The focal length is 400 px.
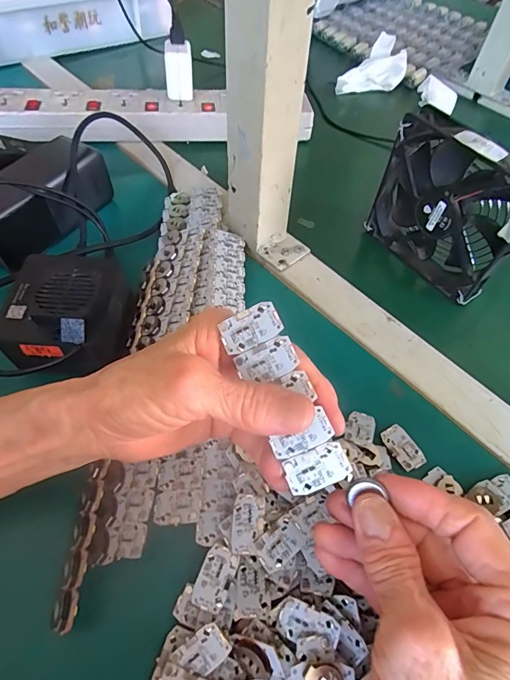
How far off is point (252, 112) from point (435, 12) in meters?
0.65

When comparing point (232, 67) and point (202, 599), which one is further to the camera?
point (232, 67)

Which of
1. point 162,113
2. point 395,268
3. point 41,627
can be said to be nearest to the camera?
point 41,627

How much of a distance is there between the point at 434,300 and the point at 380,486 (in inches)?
10.99

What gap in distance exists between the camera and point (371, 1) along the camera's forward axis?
707 millimetres

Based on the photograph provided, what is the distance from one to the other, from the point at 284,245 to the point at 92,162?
190 mm

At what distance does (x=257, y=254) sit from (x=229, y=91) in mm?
132

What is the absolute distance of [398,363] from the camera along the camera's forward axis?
0.31 m

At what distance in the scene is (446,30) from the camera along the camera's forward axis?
0.65 m

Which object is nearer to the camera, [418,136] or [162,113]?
[418,136]

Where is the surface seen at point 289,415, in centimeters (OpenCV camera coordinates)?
(1.5, 3.2, 17.0)

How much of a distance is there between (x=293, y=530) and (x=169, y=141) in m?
0.43

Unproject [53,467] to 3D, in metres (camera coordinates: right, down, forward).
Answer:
(-0.104, 0.066, 0.210)

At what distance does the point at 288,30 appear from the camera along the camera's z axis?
233 mm

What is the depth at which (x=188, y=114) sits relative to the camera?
44.7cm

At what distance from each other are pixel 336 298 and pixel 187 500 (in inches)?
7.86

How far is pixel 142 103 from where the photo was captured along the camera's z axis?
449 millimetres

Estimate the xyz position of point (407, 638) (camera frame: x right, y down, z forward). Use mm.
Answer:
(51, 100, 135)

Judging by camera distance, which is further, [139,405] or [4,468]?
[4,468]

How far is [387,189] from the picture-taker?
0.36 metres

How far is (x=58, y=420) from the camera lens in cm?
18.9

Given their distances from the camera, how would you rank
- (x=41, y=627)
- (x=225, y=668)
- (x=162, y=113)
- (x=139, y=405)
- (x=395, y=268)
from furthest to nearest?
(x=162, y=113) > (x=395, y=268) > (x=41, y=627) > (x=225, y=668) > (x=139, y=405)

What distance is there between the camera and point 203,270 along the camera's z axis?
32.6 cm
